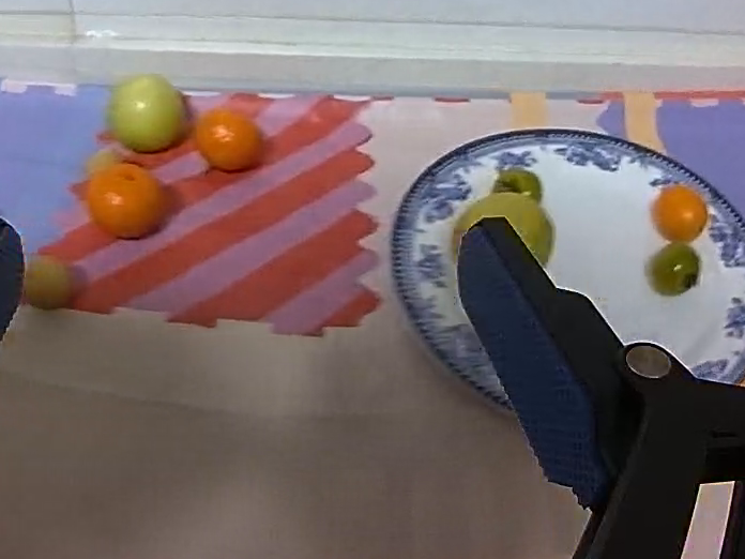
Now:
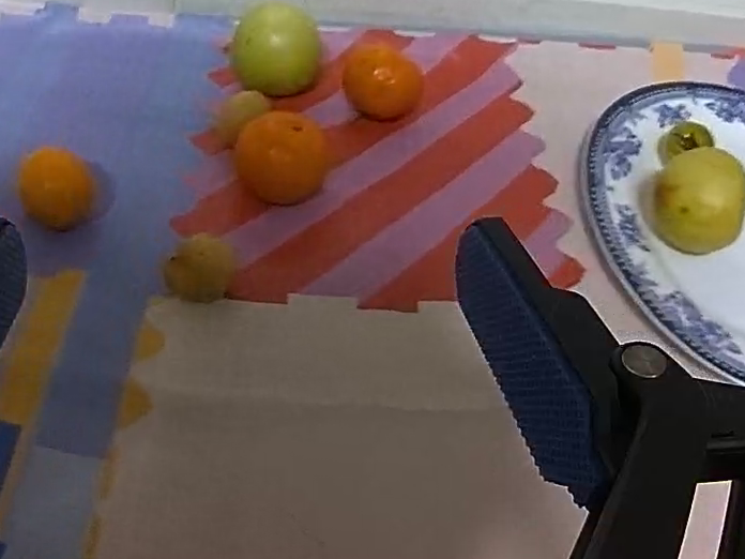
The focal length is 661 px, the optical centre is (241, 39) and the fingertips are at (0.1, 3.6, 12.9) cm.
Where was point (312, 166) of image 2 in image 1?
[143, 208]
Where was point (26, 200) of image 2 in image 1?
out of view
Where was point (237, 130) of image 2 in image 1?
[91, 179]
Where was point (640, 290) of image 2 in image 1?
[419, 321]
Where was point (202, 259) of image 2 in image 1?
[45, 276]
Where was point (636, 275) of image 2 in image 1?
[420, 308]
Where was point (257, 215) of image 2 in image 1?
[106, 246]
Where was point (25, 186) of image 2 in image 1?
out of view
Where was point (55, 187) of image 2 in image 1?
out of view
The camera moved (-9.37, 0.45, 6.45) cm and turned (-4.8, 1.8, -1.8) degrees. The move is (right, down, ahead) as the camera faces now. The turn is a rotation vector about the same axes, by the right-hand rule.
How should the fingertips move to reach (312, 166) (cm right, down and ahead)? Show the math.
Same point in image 1: (143, 208)
Lens distortion: small
Corrected for the turn = (143, 208) rotated by (4.8, -1.8, 1.8) degrees = (119, 147)
Shift in x = 119 − 312 = -193 px
Pixels from centre = 119 − 241 = -122 px
Depth = (focal length × move right − pixels from centre × move ahead) / shift = (661 × (-9.37) − (-122) × 6.45) / (-193) = (-6193.57 − (-786.9)) / (-193) = -5406.67 / (-193) = 28.0 cm
Right of the camera = (x − centre x) × depth / focal length = (312 − 241) × 28.0 / 661 = 3.0 cm
Down from the camera = (y − centre y) × depth / focal length = (166 − 39) × 28.0 / 661 = 5.4 cm
From the fingertips = (right, down, depth) − fingertips = (3.0, 5.4, 28.0) − (0.1, 3.6, 12.9) = (2.9, 1.8, 15.1) cm
Between the fingers? no
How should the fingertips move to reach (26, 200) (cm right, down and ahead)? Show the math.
Same point in image 1: out of view, so can't triangulate
Estimated depth ≈ 26.2 cm
Right of the camera ≈ -9.1 cm
Down from the camera ≈ 6.8 cm
From the fingertips = (right, down, depth) − fingertips = (-9.1, 6.8, 26.2) − (0.1, 3.6, 12.9) = (-9.2, 3.2, 13.3) cm
Between the fingers? no
